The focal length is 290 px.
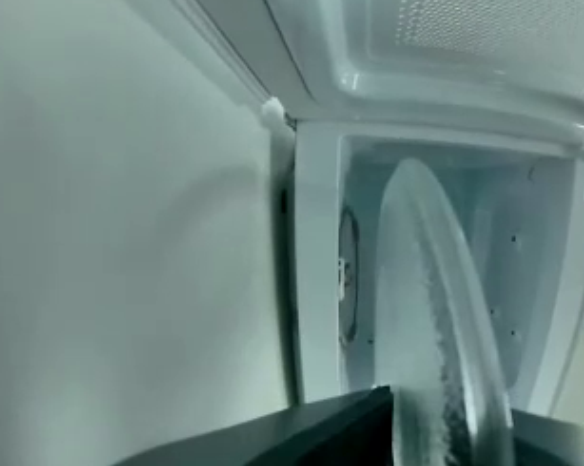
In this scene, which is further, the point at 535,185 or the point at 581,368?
the point at 581,368

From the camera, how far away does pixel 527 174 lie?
0.196 metres

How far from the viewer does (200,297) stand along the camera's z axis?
138 millimetres

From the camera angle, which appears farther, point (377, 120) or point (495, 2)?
point (377, 120)

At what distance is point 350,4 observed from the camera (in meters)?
0.081

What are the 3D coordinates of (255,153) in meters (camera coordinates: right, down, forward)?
(-0.023, -0.048, 0.181)

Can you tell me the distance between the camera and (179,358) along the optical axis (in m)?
0.120

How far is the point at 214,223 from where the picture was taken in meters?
0.147

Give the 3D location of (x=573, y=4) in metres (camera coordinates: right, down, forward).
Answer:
(0.077, -0.075, 0.046)

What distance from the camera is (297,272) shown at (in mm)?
194

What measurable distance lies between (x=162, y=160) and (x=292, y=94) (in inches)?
2.58

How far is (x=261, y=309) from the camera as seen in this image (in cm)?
20.3

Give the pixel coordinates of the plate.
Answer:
[438,385]

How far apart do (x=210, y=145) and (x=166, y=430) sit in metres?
0.121

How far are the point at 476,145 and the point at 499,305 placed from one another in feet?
0.760

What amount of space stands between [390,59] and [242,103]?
82 mm

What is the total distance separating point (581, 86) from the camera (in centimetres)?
7.9

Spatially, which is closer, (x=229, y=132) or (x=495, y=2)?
(x=495, y=2)
